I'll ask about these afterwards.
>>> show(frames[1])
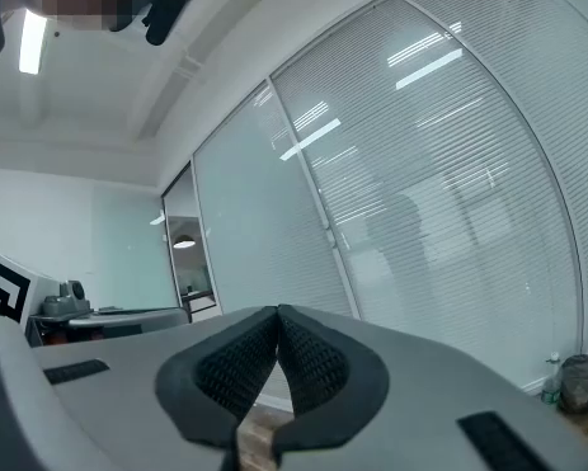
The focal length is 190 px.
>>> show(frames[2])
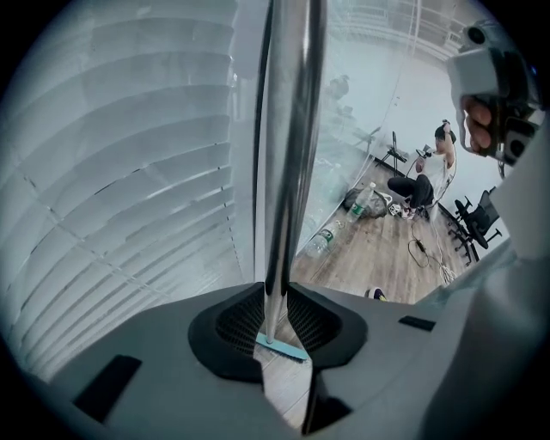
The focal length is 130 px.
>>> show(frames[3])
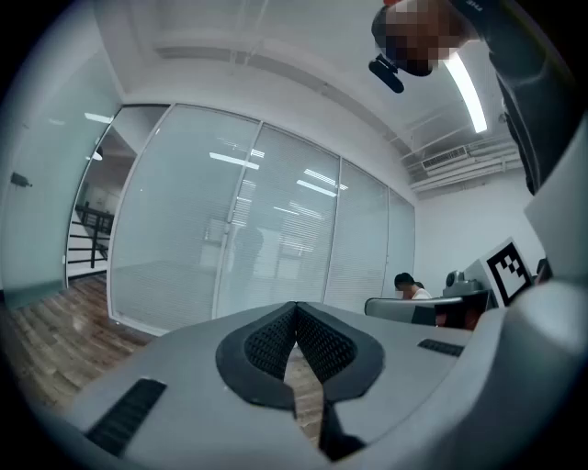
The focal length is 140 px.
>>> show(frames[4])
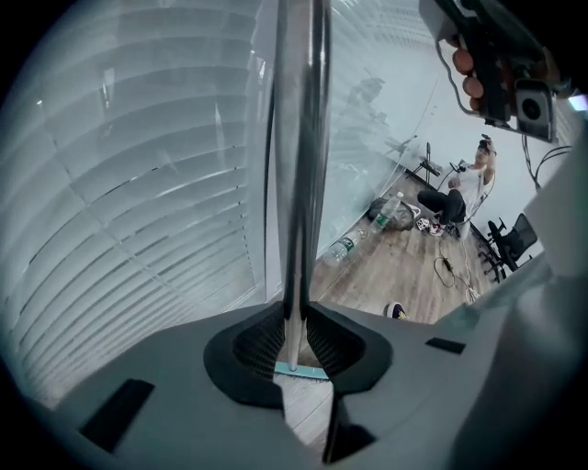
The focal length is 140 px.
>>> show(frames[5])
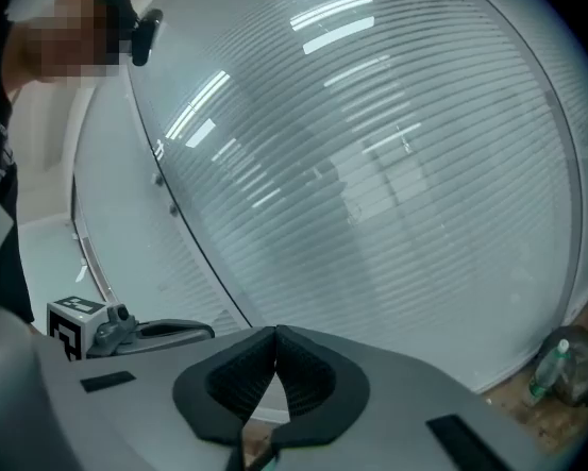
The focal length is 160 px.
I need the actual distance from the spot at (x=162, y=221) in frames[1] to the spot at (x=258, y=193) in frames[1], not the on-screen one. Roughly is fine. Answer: I get 1.8 meters.
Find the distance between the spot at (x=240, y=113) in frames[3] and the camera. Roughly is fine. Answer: I'd say 1.3 meters.
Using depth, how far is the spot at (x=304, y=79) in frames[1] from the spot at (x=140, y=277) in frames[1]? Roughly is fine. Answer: That's roughly 2.6 meters.
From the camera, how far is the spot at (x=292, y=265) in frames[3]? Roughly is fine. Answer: 1.4 meters, roughly.
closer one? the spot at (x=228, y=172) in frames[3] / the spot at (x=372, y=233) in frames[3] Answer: The spot at (x=228, y=172) in frames[3], I think.
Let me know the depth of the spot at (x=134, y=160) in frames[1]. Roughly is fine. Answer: 2.1 meters, roughly.
